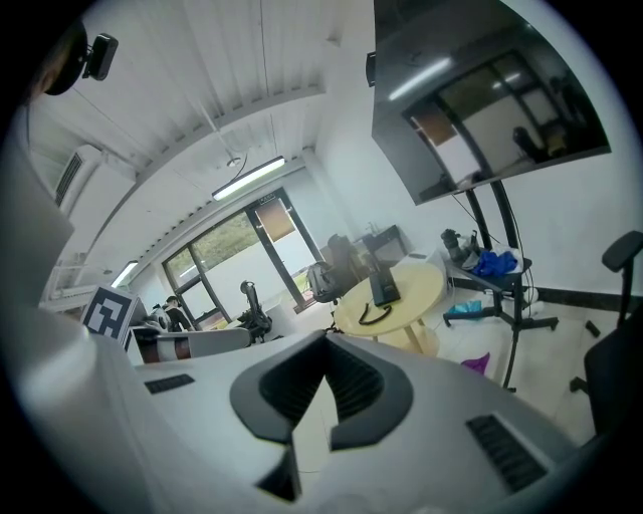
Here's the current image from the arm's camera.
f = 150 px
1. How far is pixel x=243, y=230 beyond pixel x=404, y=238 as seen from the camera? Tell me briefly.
I'd say 1.19m.
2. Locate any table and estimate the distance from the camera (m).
x=413, y=286, 0.60m
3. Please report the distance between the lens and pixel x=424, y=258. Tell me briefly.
1.19m, roughly.
